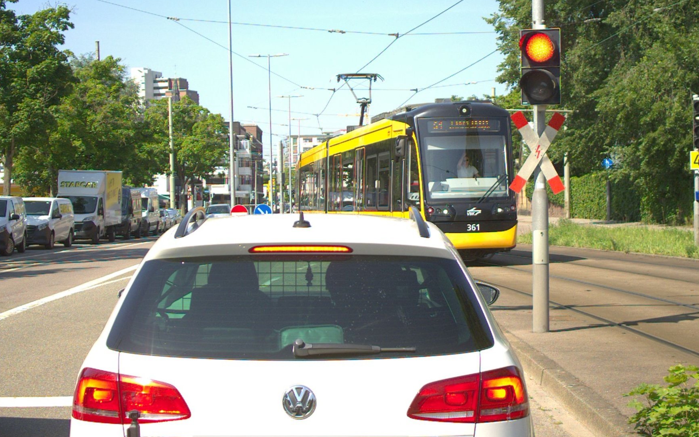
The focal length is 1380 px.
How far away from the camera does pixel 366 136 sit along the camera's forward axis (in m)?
35.6

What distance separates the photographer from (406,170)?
30.3 m

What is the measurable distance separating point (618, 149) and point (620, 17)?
6522mm

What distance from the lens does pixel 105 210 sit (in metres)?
57.8

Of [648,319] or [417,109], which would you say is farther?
[417,109]

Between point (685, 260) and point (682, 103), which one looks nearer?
point (685, 260)

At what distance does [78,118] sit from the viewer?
214ft

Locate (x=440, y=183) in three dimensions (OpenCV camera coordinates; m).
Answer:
(1.96, -0.75, 29.55)

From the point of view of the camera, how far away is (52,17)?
56073 mm

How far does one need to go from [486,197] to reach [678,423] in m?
21.9

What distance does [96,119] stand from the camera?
65.7 metres

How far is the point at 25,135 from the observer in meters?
55.1

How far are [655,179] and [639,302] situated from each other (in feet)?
127

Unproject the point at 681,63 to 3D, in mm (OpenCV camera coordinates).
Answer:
(12520, -5795, 52012)

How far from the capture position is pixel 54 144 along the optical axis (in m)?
63.2

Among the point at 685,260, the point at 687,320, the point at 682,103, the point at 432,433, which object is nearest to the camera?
the point at 432,433

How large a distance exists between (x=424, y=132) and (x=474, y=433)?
25.7 m

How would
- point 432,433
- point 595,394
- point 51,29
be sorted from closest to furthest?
point 432,433
point 595,394
point 51,29

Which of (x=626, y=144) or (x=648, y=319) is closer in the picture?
(x=648, y=319)

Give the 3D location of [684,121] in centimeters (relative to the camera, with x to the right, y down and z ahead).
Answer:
(1242, -358, 5112)

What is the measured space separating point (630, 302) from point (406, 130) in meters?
12.9

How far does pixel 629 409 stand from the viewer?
8.95m

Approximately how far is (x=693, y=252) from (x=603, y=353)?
1818 centimetres
